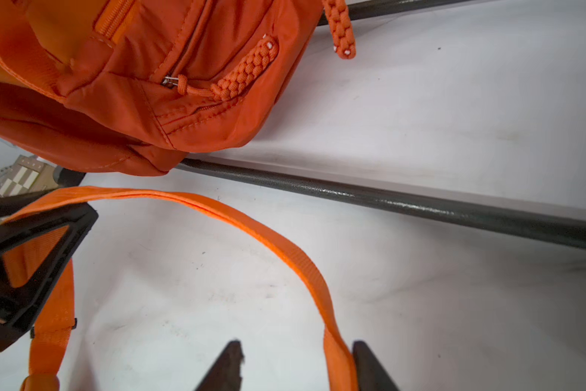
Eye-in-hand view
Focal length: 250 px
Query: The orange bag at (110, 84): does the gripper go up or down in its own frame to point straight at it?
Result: up
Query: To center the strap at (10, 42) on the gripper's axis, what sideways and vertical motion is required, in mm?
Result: left: 150 millimeters / up: 105 millimeters
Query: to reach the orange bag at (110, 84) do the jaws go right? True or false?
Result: false
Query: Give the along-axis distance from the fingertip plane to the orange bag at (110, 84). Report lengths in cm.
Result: roughly 11.6 centimeters
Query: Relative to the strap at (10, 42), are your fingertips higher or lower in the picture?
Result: lower
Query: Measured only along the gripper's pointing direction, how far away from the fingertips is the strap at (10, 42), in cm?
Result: roughly 9.1 centimeters
